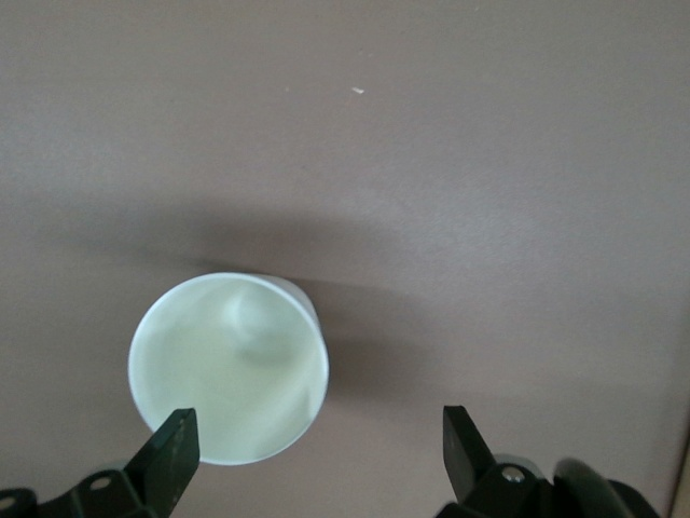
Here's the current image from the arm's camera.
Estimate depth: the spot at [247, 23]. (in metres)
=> 0.231 metres
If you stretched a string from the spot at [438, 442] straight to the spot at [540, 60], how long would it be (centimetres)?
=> 22.6 centimetres
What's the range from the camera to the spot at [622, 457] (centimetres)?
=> 24.3 centimetres
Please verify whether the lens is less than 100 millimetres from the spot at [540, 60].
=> no
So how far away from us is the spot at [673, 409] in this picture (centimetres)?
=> 24.1 centimetres
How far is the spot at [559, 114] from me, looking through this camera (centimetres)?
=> 23.2 centimetres
